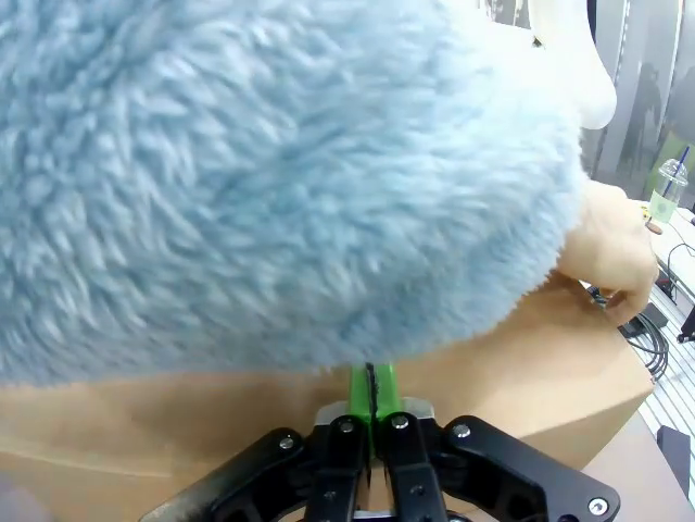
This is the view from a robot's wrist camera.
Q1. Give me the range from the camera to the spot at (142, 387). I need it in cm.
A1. roughly 15.0 centimetres

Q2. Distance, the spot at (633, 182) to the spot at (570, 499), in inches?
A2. roughly 136.8 inches

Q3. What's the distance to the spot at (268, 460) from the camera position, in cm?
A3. roughly 8.8 centimetres

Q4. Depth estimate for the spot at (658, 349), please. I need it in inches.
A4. roughly 20.2 inches

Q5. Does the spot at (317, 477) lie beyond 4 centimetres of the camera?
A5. yes

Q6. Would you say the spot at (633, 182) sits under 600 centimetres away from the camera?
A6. yes

